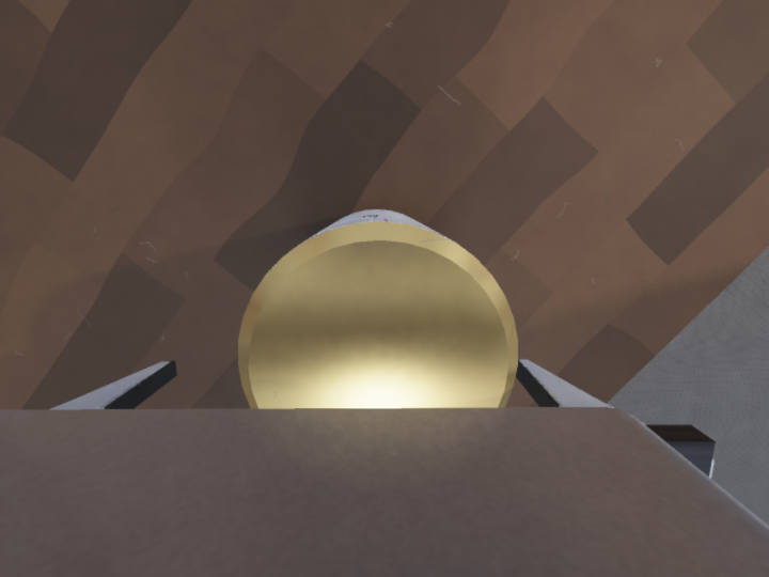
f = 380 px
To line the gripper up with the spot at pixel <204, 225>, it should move 3 inches to the left and 2 inches up.
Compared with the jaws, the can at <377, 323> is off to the right.
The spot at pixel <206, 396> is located 5 inches from the end effector's fingertips.
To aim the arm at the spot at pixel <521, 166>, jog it 3 inches to the right and 3 inches up.
